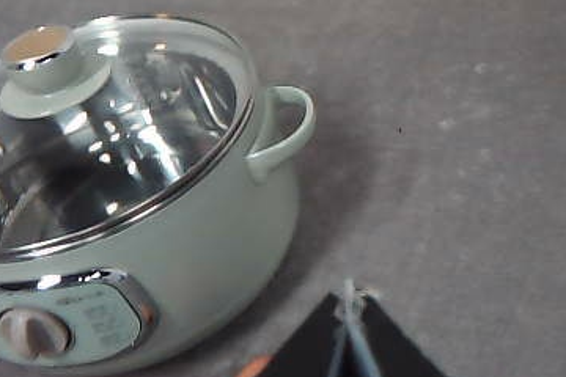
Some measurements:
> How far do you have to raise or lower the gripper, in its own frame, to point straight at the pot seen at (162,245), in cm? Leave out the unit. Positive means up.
-10.9
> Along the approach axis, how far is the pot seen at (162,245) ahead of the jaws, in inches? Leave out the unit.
9.4
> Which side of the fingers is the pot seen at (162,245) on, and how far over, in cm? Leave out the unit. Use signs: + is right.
-10.7
